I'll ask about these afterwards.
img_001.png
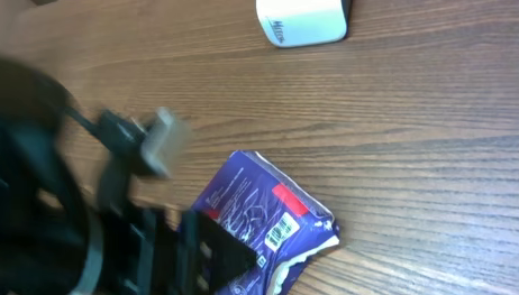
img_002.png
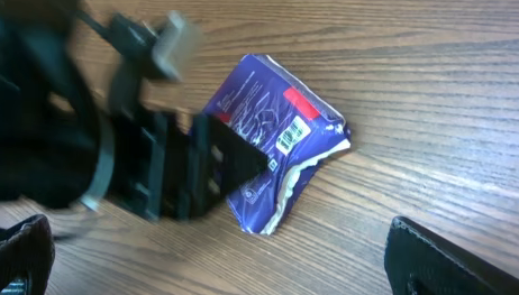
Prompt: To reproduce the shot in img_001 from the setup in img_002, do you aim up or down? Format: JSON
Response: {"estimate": "up"}

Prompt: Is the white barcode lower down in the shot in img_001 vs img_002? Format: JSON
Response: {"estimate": "yes"}

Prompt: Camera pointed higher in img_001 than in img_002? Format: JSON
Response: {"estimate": "yes"}

